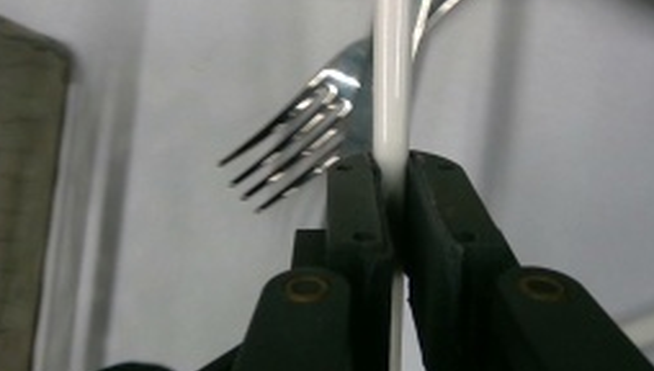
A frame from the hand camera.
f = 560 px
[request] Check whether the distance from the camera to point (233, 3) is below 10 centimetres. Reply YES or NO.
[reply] NO.
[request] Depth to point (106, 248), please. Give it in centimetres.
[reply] 18.9 centimetres.
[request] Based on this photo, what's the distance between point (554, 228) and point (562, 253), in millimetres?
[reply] 7 millimetres.
